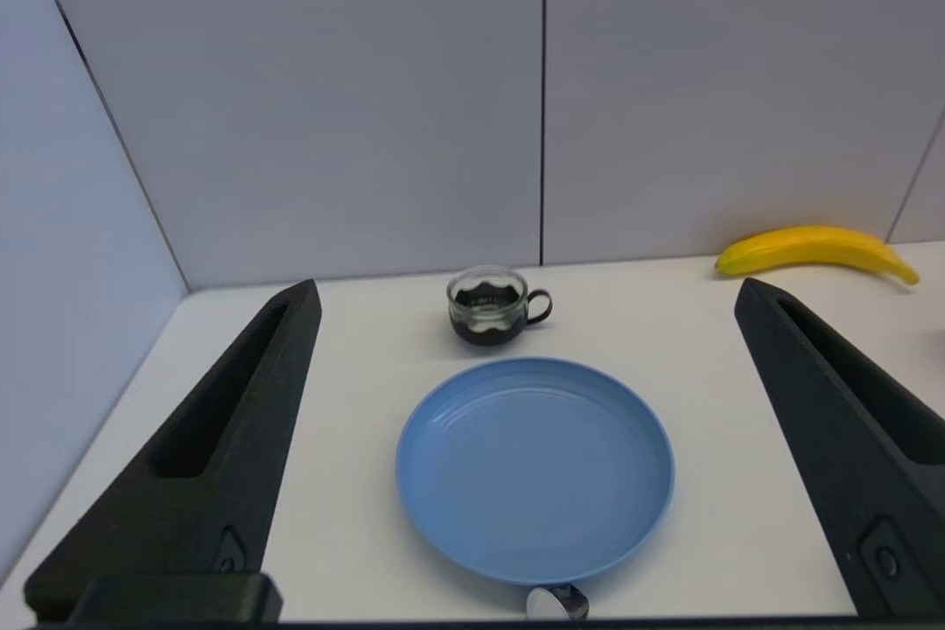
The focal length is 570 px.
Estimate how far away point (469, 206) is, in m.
0.60
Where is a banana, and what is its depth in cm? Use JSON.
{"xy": [805, 243], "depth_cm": 60.6}
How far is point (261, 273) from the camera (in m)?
0.64
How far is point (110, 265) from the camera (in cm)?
51.8
